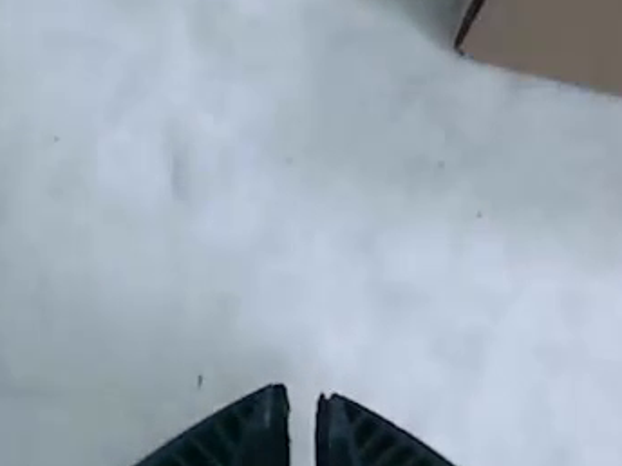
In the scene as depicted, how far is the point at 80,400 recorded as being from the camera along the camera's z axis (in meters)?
0.136

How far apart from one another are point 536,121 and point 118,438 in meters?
0.091

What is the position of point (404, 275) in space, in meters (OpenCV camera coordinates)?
(0.016, 0.007, 0.141)

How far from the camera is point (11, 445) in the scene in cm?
13.4

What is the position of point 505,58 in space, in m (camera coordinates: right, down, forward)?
(0.034, -0.031, 0.145)

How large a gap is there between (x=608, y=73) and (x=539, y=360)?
0.051 m

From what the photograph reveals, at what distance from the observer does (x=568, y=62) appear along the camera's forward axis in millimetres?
141

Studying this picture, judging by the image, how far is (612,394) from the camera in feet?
0.453

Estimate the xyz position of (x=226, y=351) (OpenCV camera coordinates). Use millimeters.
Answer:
(-14, 20, 138)

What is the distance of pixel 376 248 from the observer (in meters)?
0.142

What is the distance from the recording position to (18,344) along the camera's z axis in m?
0.137

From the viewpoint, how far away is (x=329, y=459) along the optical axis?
0.114 metres

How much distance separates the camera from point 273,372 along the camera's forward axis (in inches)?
5.41

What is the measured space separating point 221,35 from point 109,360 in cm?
6.0

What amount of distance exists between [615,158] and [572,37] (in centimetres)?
2.6

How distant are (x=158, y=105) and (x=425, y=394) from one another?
68mm

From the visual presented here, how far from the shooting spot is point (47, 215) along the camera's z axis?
141 millimetres

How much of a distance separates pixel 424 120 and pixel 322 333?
42 millimetres
